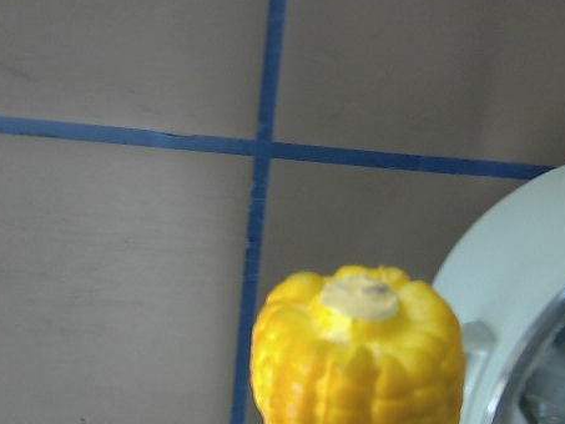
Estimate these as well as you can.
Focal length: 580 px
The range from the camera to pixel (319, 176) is 370 millimeters.
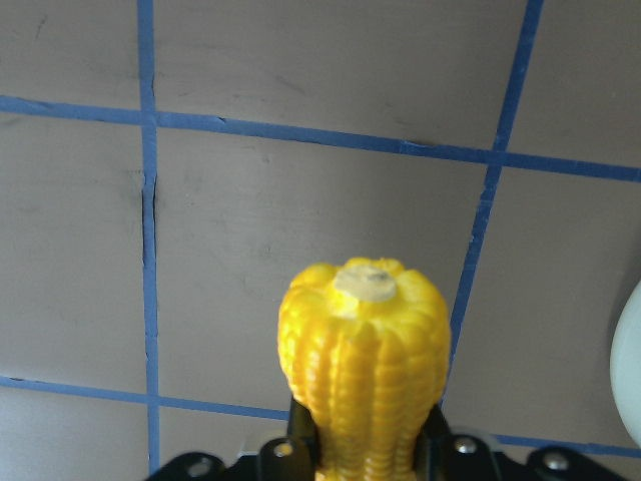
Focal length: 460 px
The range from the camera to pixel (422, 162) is 320 millimeters.
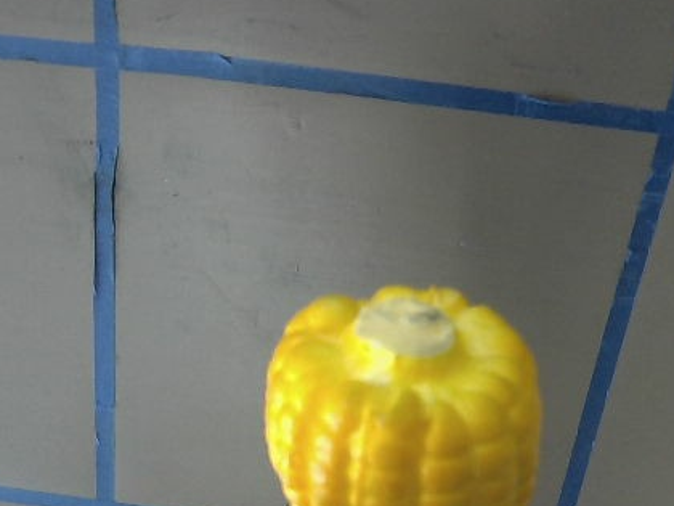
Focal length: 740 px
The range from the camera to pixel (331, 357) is 120 millimeters.
